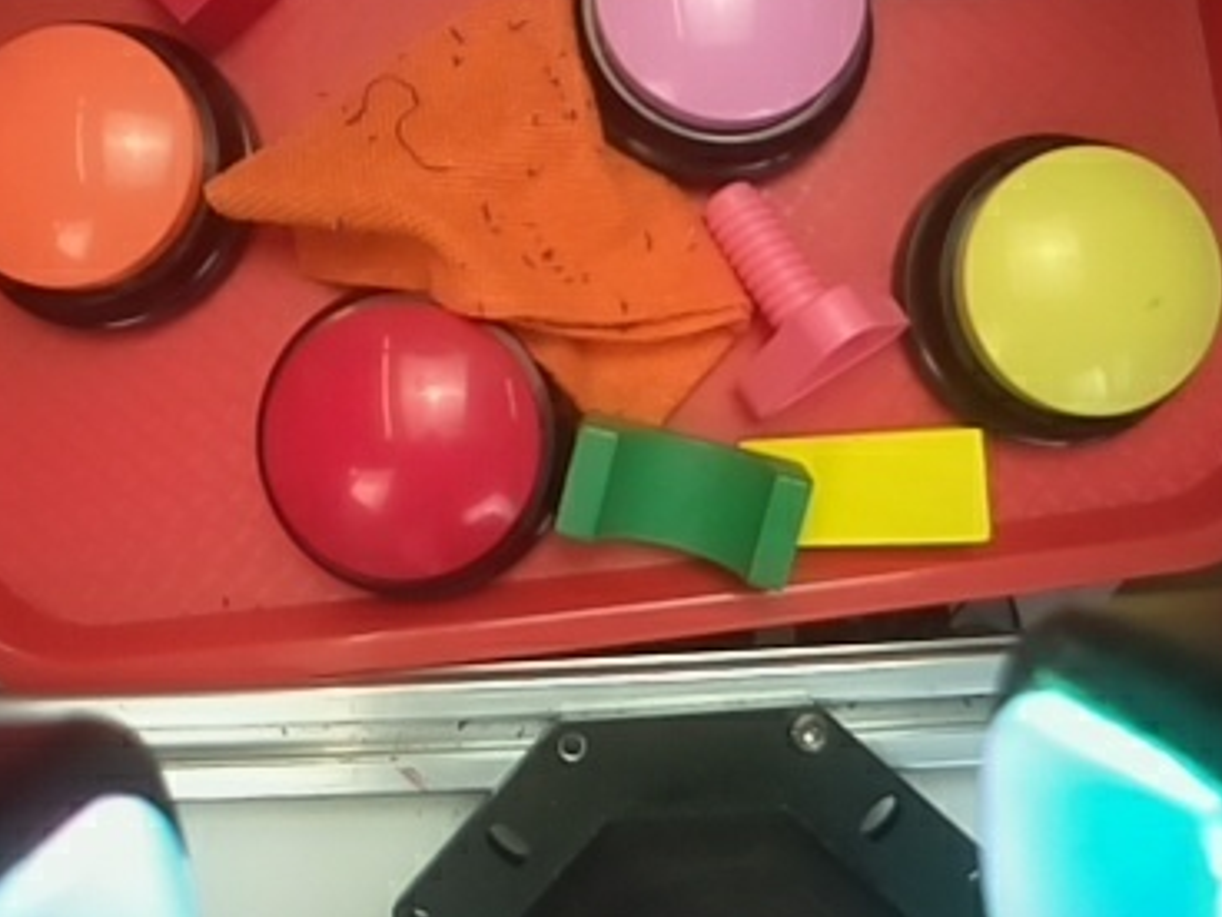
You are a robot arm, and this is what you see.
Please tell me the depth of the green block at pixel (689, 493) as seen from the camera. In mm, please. Looks like 279 mm.
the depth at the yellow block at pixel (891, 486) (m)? About 0.292 m from the camera.
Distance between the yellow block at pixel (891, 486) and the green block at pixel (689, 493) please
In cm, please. I'd say 5.7 cm.
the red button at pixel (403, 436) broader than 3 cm yes
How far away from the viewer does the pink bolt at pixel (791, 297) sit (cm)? Roughly 28.5 cm from the viewpoint.
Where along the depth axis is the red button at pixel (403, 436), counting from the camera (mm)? About 270 mm.
